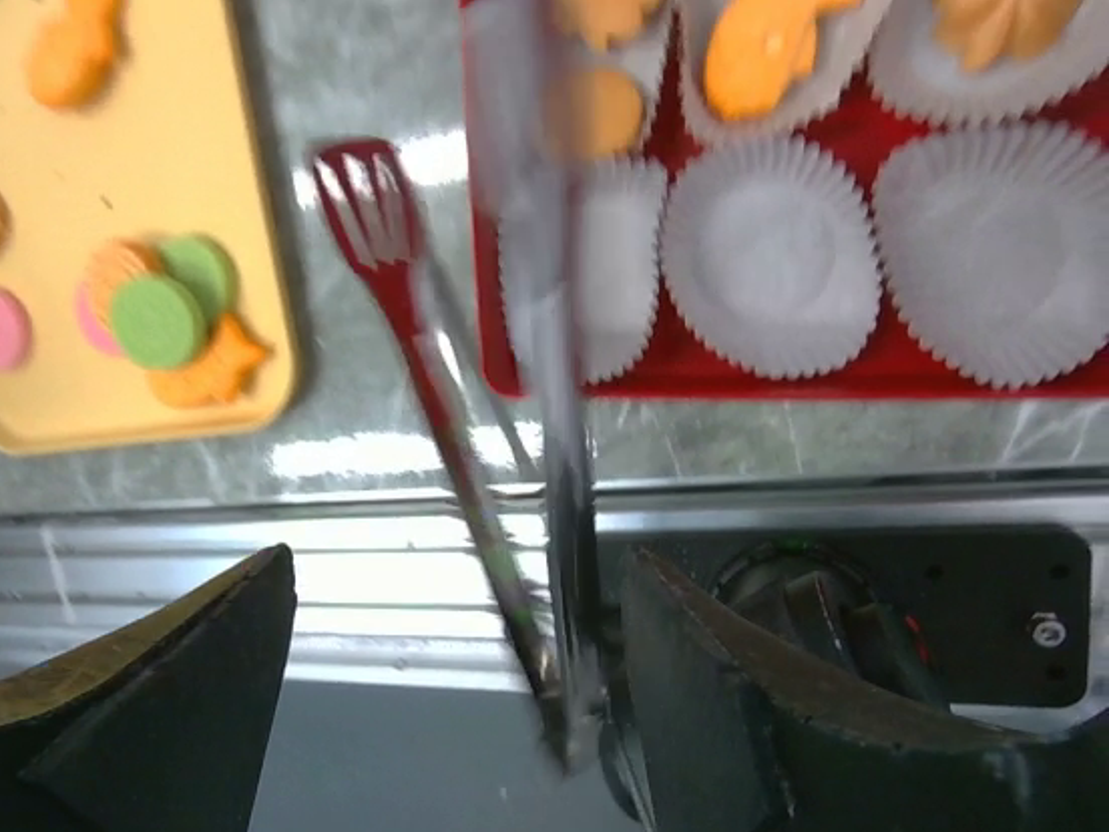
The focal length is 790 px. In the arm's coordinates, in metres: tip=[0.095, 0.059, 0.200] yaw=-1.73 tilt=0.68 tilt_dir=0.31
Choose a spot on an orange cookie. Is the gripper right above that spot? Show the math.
Orange cookie: at (213, 378)
Spot straight below the gripper: (617, 409)
Offset right in the picture ≈ -0.194 m
Offset up in the picture ≈ -0.002 m
Picture right, in the arm's axes = (cos(yaw), sin(yaw)) = (cos(-1.73), sin(-1.73)) = (-0.159, -0.987)
Picture up, in the arm's axes = (-sin(yaw), cos(yaw)) = (0.987, -0.159)
Move = offset right × picture right + offset up × picture up = -0.194 × (-0.159, -0.987) + (-0.002) × (0.987, -0.159) = (0.029, 0.192) m
New position = tip + move = (0.095, 0.059) + (0.029, 0.192) = (0.124, 0.251) m
Distance to move = √(0.029² + 0.192²) = 0.194 m
Lined up (within 0.02 m)? 0.194 ≥ 0.02, so no
